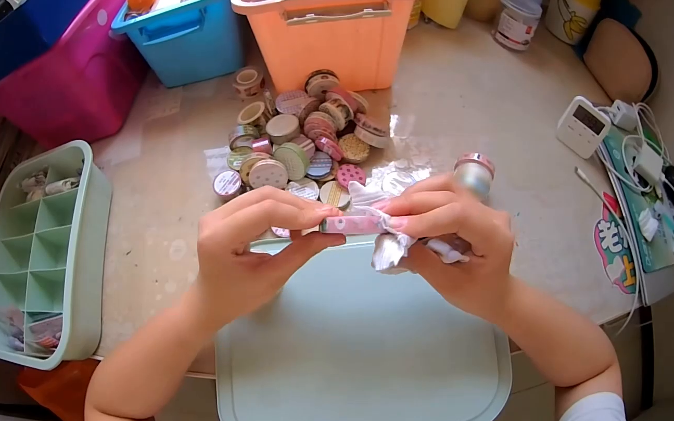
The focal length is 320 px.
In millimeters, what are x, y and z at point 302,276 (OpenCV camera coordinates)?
(-34, 67, 321)

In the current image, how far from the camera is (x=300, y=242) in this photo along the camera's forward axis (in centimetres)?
22.1

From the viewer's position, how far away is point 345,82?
0.409 m

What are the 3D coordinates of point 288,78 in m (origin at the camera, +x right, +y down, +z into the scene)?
(-0.061, -0.173, 0.392)

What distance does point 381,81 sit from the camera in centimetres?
42.2

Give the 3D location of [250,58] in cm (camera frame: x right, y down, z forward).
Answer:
(-13.3, -24.4, 45.6)

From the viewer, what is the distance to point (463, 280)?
0.214m

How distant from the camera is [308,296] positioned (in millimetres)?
310

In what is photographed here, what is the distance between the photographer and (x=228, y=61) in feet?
1.421

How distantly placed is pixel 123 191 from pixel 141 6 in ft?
0.937

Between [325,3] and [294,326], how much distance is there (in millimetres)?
327

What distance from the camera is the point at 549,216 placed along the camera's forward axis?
36.2 centimetres

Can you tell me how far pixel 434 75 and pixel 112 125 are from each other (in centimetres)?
52.4

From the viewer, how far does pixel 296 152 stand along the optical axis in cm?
34.3

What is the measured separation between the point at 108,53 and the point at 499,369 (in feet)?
2.148

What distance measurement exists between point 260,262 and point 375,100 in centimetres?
32.0

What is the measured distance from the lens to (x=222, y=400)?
0.270 metres

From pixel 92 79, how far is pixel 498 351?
0.616 metres
